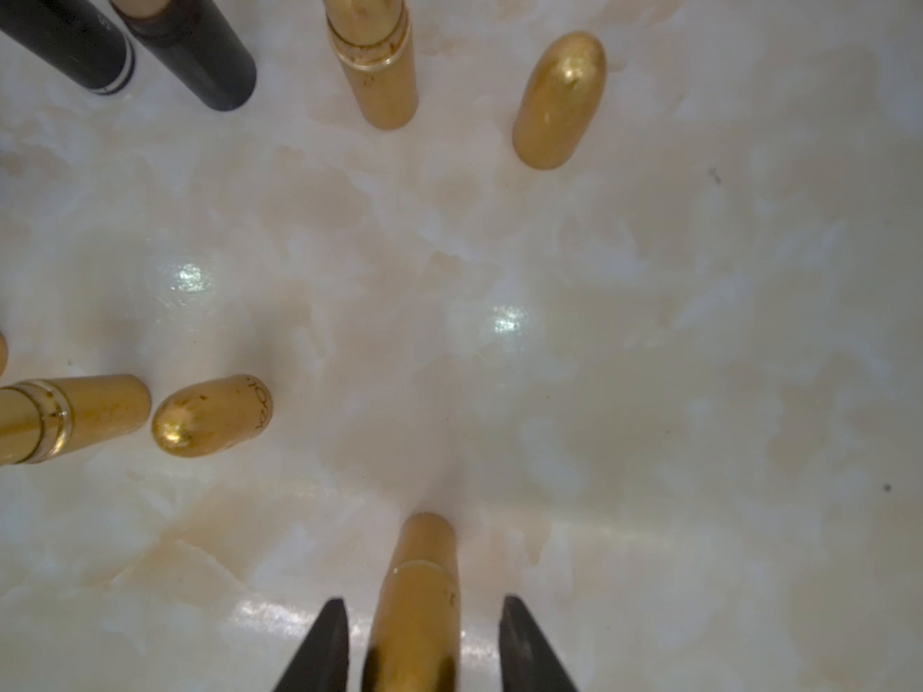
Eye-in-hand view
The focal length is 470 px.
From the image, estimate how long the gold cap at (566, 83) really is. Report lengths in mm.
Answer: 36 millimeters
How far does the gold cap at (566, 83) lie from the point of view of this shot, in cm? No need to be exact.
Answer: 11 centimeters
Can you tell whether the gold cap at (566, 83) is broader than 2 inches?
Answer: nope
